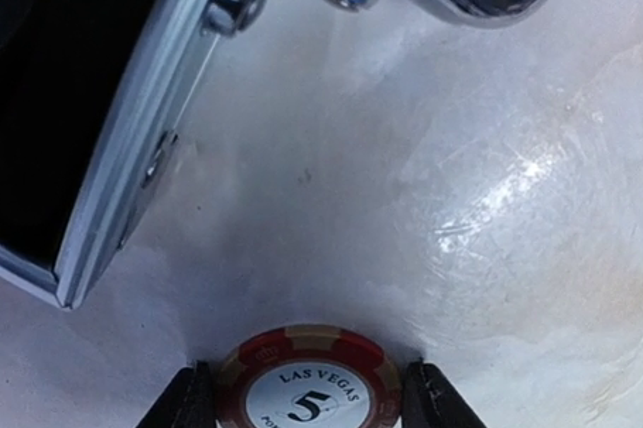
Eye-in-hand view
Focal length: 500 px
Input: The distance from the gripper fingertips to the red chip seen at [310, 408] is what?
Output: ~4 millimetres
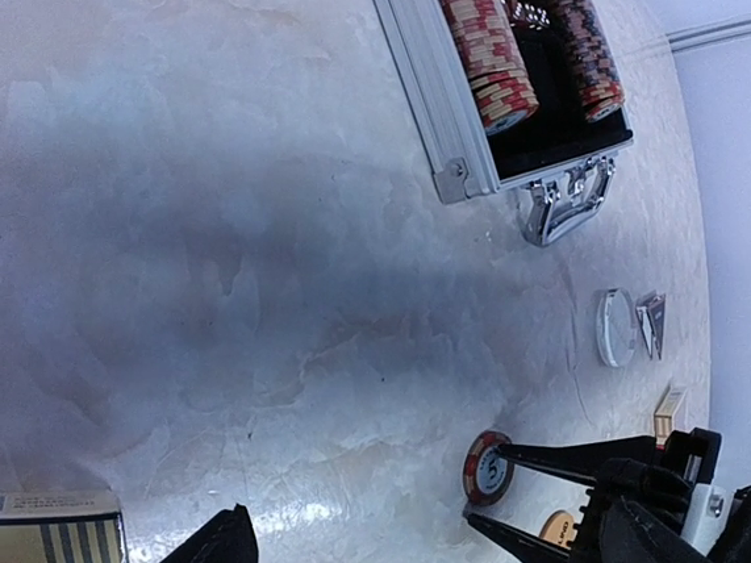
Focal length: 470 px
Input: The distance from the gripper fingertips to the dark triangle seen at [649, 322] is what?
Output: ~374 millimetres
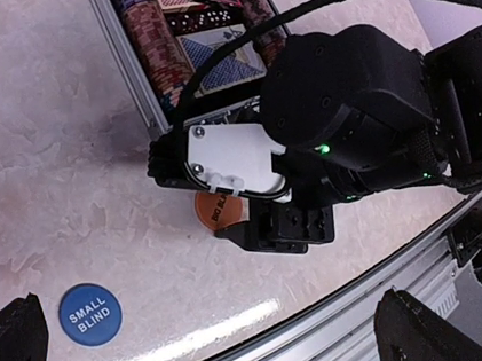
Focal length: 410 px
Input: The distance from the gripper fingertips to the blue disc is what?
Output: ~224 millimetres
